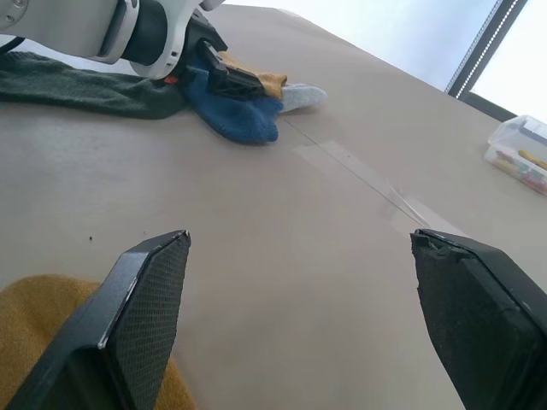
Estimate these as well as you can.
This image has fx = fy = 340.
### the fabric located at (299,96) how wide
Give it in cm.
2.9 centimeters

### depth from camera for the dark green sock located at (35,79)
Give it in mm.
293 millimeters

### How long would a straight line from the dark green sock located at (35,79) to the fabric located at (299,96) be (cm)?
25.0 centimeters

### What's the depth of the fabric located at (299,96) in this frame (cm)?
36.8 centimeters

